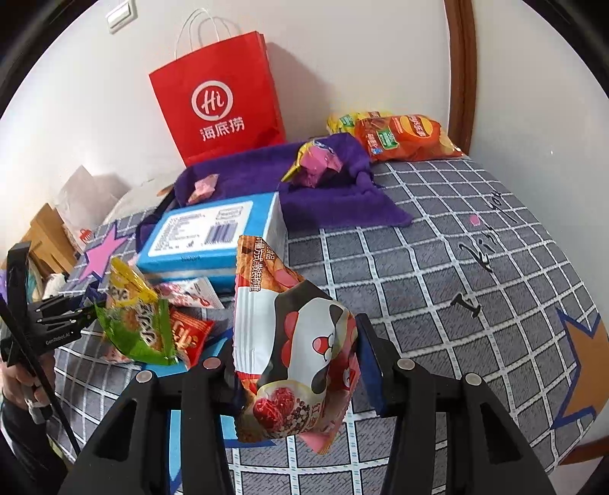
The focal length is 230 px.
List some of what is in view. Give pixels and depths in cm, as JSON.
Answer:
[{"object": "pink-yellow bag", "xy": [316, 164], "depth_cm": 28.3}]

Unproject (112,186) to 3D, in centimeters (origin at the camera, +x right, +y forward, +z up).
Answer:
(-61.7, 51.9, 23.0)

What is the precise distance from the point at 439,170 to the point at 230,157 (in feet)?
1.243

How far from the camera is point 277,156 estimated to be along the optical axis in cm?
39.5

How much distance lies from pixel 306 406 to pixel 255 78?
457mm

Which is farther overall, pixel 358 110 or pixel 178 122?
pixel 358 110

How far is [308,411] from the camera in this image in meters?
0.070

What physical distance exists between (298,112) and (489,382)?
586mm

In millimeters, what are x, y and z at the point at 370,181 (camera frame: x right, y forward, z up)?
(75, 269, 95)

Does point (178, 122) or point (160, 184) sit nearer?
point (178, 122)

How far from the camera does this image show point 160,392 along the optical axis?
0.197 ft

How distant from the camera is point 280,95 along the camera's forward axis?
1.435 ft

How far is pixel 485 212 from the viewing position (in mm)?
250

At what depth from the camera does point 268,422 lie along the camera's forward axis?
0.207ft

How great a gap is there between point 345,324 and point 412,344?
0.106 metres

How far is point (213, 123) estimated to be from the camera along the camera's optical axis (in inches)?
14.73

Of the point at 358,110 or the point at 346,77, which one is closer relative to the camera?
the point at 346,77

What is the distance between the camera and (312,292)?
8.4 cm
